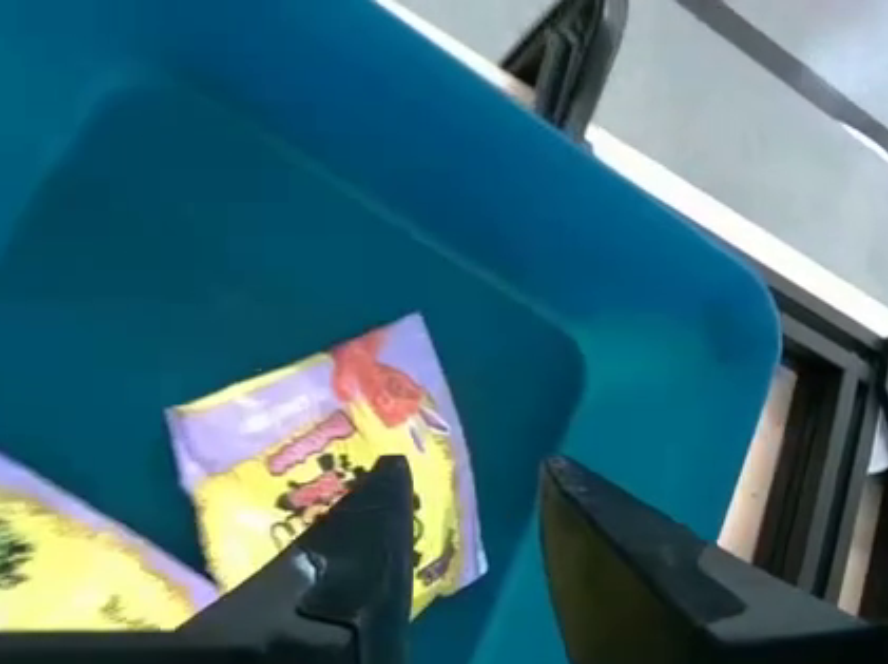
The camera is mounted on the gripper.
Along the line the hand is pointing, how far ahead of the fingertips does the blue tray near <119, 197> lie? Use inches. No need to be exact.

4 inches

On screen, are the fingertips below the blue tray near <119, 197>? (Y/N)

Y

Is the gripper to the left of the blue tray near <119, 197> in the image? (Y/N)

N

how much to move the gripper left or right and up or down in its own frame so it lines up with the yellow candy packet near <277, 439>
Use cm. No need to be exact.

5 centimetres to the left; 2 centimetres down

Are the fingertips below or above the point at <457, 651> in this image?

above

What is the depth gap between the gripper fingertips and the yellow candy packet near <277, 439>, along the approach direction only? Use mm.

65 millimetres

